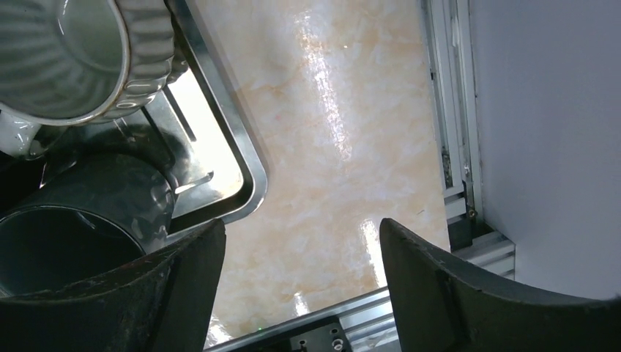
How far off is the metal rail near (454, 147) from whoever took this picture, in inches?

12.6 in

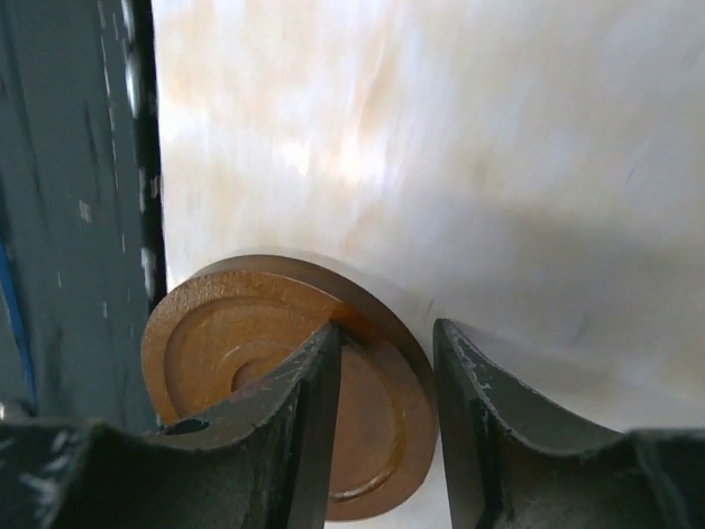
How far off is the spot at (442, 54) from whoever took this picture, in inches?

4.5 in

